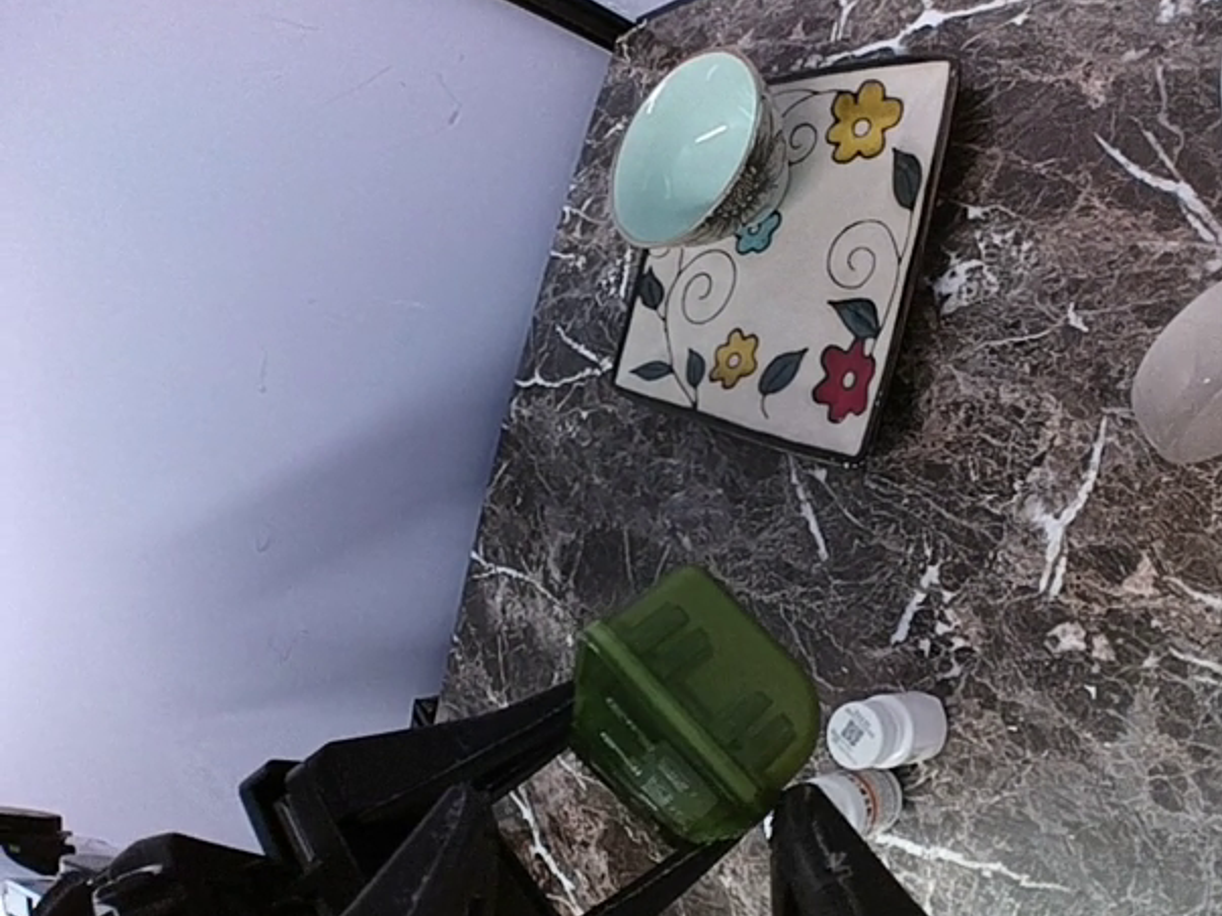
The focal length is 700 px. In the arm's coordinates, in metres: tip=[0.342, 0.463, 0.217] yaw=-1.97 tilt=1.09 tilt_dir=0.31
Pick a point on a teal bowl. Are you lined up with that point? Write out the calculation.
Teal bowl: pixel (700, 171)
Where the gripper would land if lowered vertically: (1064, 702)
Offset right in the picture ≈ -0.135 m
Offset up in the picture ≈ 0.291 m
Picture right, in the arm's axes = (cos(yaw), sin(yaw)) = (cos(-1.97), sin(-1.97)) = (-0.389, -0.921)
Picture up, in the arm's axes = (-sin(yaw), cos(yaw)) = (0.921, -0.389)
Move = offset right × picture right + offset up × picture up = -0.135 × (-0.389, -0.921) + 0.291 × (0.921, -0.389) = (0.321, 0.011) m
Goal = tip + move = (0.342, 0.463) + (0.321, 0.011) = (0.663, 0.474) m
Distance to move = √(0.321² + 0.011²) = 0.321 m
Lined up (within 0.02 m)? 0.321 ≥ 0.02, so no
